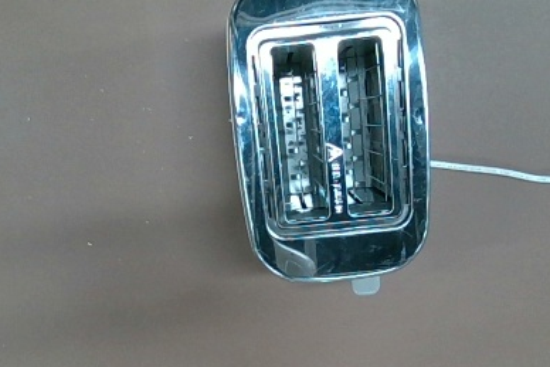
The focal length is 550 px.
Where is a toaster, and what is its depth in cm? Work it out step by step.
Position in the image: (328, 116)
Edges: (234, 135), (427, 125)
Size in pixels = √((427 − 234)² + (135 − 125)²) = 193 px
Real size ≈ 15.3 cm
Depth = focal length × real size ÷ size in pixels = 550 × 15.3 ÷ 193 = 43.6 cm
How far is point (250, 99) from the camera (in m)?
0.430
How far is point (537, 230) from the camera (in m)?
0.630
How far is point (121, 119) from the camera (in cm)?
60.8
